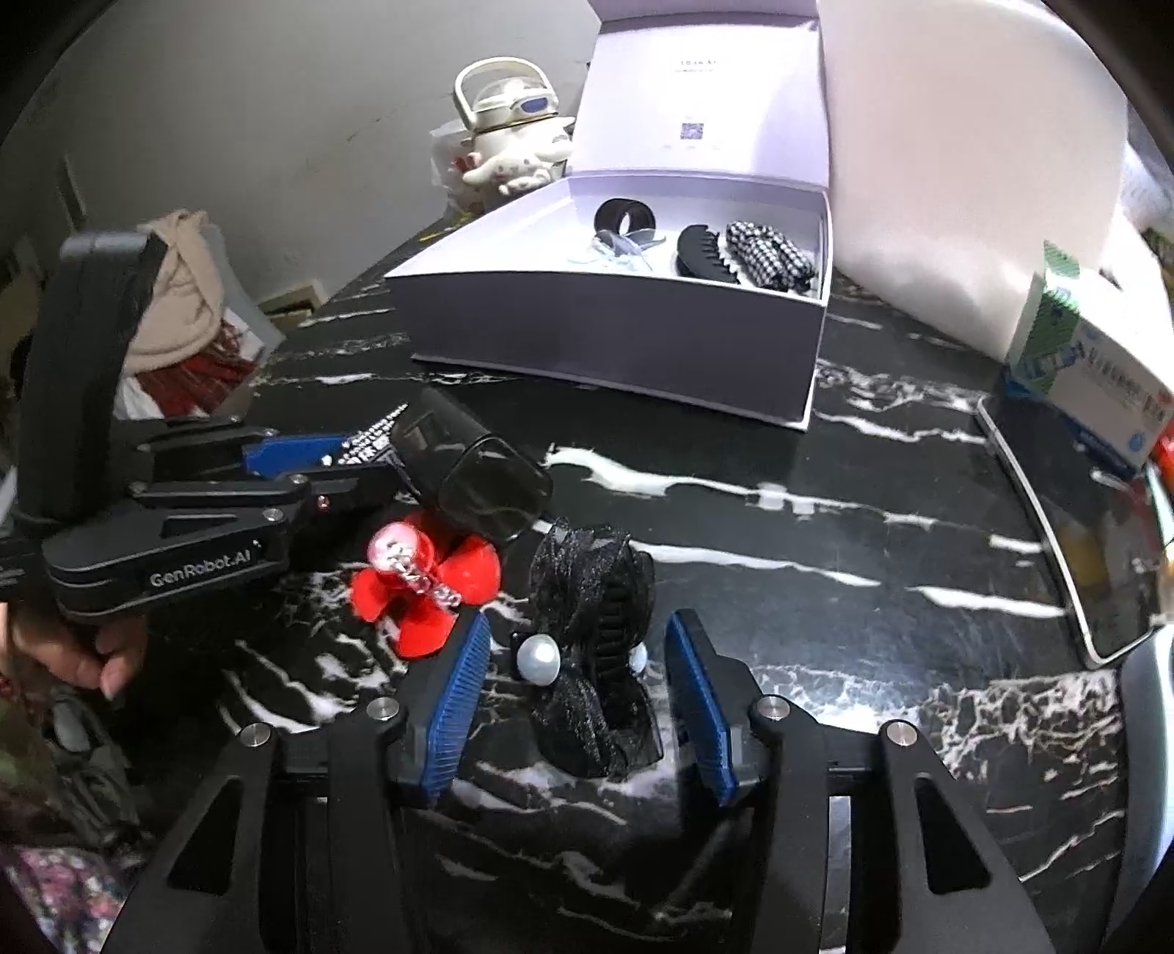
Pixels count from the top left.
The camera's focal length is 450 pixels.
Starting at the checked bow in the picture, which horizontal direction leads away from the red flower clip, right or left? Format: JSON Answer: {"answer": "right"}
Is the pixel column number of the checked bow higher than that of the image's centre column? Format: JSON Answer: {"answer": "yes"}
